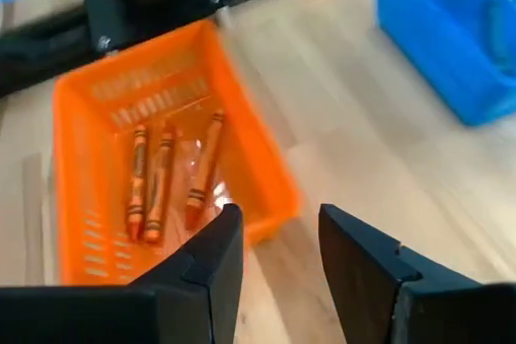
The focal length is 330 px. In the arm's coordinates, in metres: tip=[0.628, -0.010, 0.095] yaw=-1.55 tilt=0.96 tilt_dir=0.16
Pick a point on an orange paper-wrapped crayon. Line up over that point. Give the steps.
Orange paper-wrapped crayon: at (137, 201)
Where the gripper would land: (305, 283)
Gap right in the image: about -0.105 m
Gap up in the image: about 0.054 m
Image right, in the arm's axes = (cos(yaw), sin(yaw)) = (cos(-1.55), sin(-1.55)) = (0.021, -1.000)
Image up, in the arm's axes = (-sin(yaw), cos(yaw)) = (1.000, 0.021)
Move = gap right * image right + gap up * image up = -0.105 * (0.021, -1.000) + 0.054 * (1.000, 0.021) = (0.052, 0.106) m
Target = tip + move = (0.628, -0.010) + (0.052, 0.106) = (0.680, 0.096) m
Length of the move = sqrt(0.052^2 + 0.106^2) = 0.118 m
Lined up to begin with (within 0.02 m)? 0.118 >= 0.02, so no
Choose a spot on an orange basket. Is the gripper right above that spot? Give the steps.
Orange basket: at (168, 78)
Where the gripper would land: (305, 283)
Gap right in the image: about -0.086 m
Gap up in the image: about 0.142 m
Image right, in the arm's axes = (cos(yaw), sin(yaw)) = (cos(-1.55), sin(-1.55)) = (0.021, -1.000)
Image up, in the arm's axes = (-sin(yaw), cos(yaw)) = (1.000, 0.021)
Move = gap right * image right + gap up * image up = -0.086 * (0.021, -1.000) + 0.142 * (1.000, 0.021) = (0.140, 0.089) m
Target = tip + move = (0.628, -0.010) + (0.140, 0.089) = (0.768, 0.079) m
Length of the move = sqrt(0.140^2 + 0.089^2) = 0.166 m
Lined up (within 0.02 m)? 0.166 >= 0.02, so no
